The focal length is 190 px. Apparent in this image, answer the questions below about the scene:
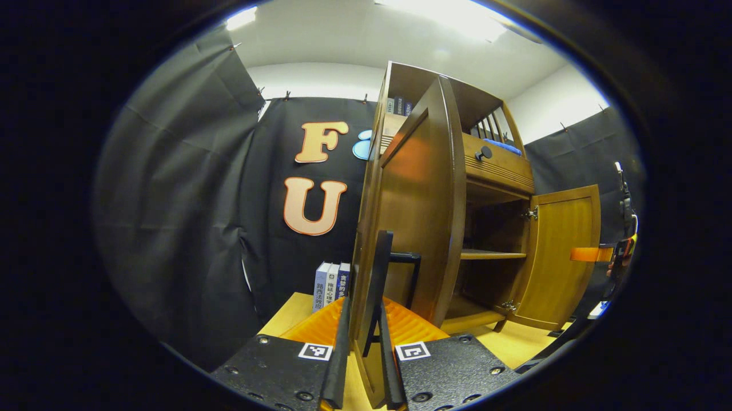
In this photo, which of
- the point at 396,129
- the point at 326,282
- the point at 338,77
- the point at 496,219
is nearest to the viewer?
the point at 396,129

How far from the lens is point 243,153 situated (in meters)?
0.79

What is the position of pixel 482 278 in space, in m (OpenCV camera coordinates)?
(0.508, 0.347, 0.617)

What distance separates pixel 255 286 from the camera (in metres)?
0.74

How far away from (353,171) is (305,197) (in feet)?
0.90

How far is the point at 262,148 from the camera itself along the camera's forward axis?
0.84m

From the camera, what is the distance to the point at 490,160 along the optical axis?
414 mm

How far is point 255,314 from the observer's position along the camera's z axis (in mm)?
687

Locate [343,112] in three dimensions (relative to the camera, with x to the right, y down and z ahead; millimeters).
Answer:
(-128, -652, 949)

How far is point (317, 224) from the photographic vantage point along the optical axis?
2.714 ft

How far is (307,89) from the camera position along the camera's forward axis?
38.77 inches

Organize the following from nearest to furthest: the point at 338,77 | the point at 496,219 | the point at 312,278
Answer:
the point at 496,219 < the point at 312,278 < the point at 338,77

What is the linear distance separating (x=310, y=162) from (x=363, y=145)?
0.29 meters

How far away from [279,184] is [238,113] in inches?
22.68

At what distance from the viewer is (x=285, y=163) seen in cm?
86.1

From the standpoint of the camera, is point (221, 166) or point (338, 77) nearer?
point (221, 166)

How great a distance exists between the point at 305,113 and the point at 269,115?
0.24 m

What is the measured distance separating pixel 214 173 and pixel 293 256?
604 mm

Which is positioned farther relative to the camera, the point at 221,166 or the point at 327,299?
the point at 221,166

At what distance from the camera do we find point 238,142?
74.9 cm

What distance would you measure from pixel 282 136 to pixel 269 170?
244 mm

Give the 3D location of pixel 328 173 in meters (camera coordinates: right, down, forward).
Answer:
(-0.180, -0.191, 0.865)
